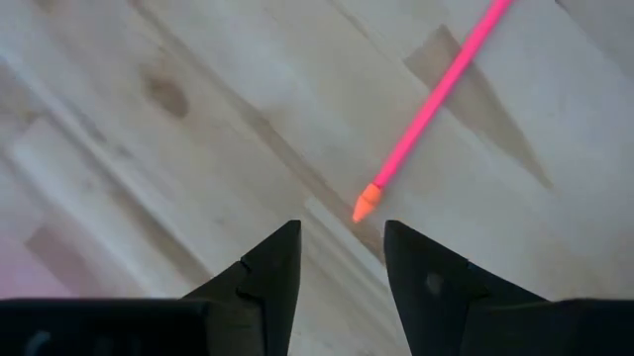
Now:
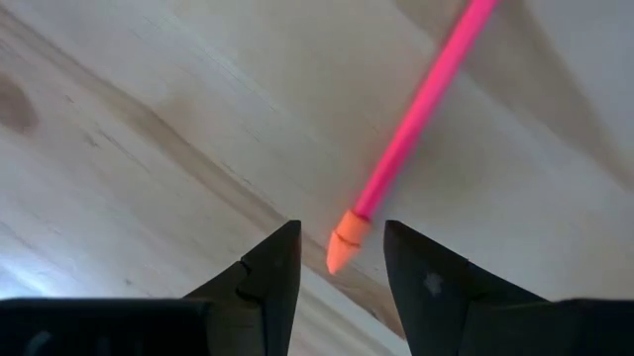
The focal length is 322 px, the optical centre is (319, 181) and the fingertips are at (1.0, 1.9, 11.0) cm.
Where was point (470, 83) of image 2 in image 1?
[449, 115]
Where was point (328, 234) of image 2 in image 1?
[356, 198]
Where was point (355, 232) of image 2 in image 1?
[374, 196]
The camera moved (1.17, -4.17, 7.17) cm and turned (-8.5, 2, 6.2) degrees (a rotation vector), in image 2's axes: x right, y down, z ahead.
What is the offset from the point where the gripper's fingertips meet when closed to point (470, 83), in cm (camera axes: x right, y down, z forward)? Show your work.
In image 1: (449, 115)
Lens distortion: small
Without the rotation = (449, 115) rotated by (8.5, -2, -6.2) degrees = (431, 51)
Disparity in x = 431 - 470 = -39 px
Pixels from centre = 431 - 319 = 112 px
Depth = (focal length × move right - pixels from centre × move ahead) / disparity = (322 × 1.17 - 112 × 7.17) / (-39) = (376.74 - 803.04) / (-39) = -426.3 / (-39) = 10.9 cm
Right of the camera = (x - centre x) × depth / focal length = (470 - 319) × 10.9 / 322 = 5.1 cm
Down from the camera = (y - centre y) × depth / focal length = (83 - 181) × 10.9 / 322 = -3.3 cm
Offset = (right, down, depth) - fingertips = (5.1, -3.3, 10.9) - (1.0, 1.9, 11.0) = (4.1, -5.2, -0.1) cm
Between the fingers? no
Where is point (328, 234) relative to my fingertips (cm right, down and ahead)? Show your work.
In image 1: (356, 198)
Lens distortion: small
Without the rotation = (356, 198) rotated by (8.5, -2, -6.2) degrees = (344, 147)
Disparity in y = 147 - 234 = -87 px
Pixels from centre = 147 - 181 = -34 px
Depth = (focal length × move down - pixels from centre × move ahead) / disparity = (322 × (-4.17) - (-34) × 7.17) / (-87) = (-1342.74 - (-243.78)) / (-87) = -1098.96 / (-87) = 12.6 cm
Right of the camera = (x - centre x) × depth / focal length = (328 - 319) × 12.6 / 322 = 0.4 cm
Down from the camera = (y - centre y) × depth / focal length = (234 - 181) × 12.6 / 322 = 2.1 cm
Offset = (right, down, depth) - fingertips = (0.4, 2.1, 12.6) - (1.0, 1.9, 11.0) = (-0.6, 0.2, 1.6) cm
Between the fingers? maybe
